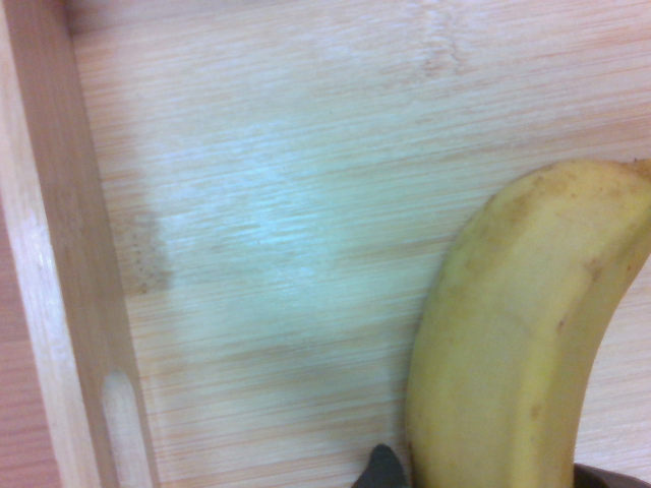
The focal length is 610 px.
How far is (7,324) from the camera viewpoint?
0.149m

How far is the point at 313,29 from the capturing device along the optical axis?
0.498 ft

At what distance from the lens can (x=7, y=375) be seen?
0.150 metres

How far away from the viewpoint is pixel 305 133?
0.501 feet

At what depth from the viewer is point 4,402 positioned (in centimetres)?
15.0

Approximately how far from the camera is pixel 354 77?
0.152m
